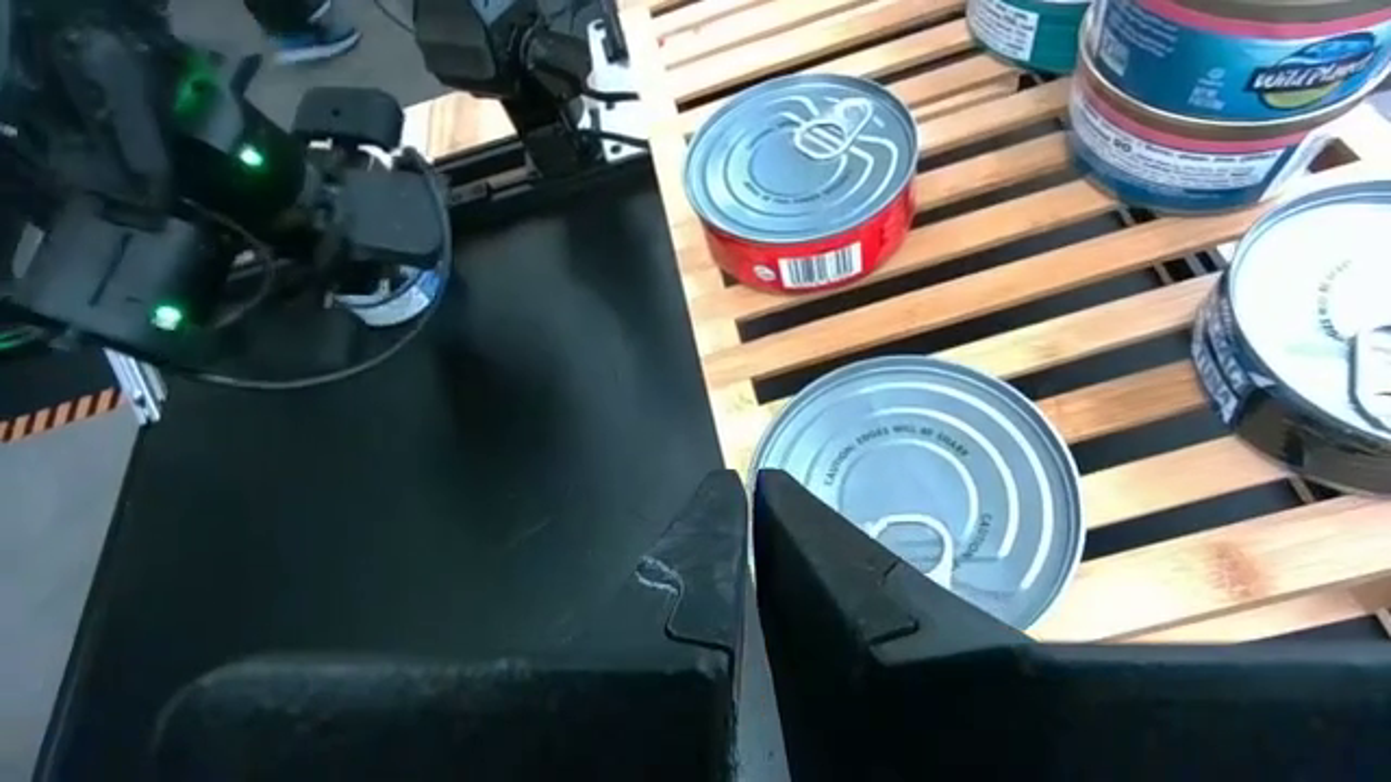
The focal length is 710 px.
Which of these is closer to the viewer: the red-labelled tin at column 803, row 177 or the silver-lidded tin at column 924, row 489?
The silver-lidded tin
